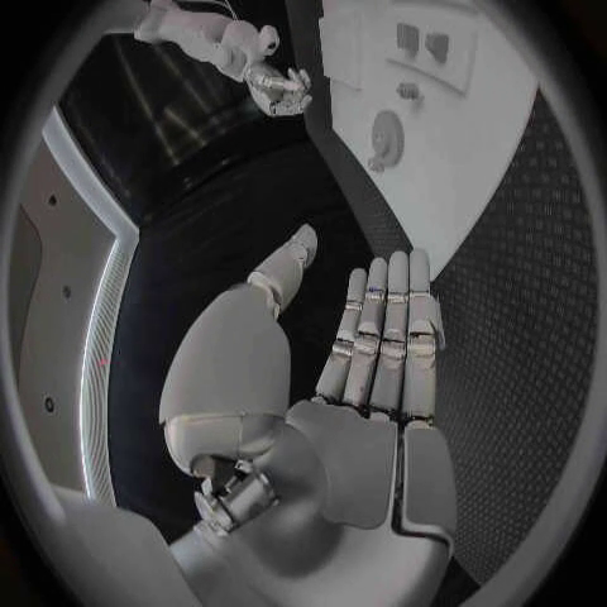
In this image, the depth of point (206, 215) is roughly 1138mm.
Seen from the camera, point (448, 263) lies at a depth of 145mm.
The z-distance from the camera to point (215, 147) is 1163mm.
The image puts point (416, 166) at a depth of 141mm.
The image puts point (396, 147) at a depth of 149mm.
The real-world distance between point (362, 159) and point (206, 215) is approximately 1276mm.
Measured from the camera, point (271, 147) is 1356mm away.
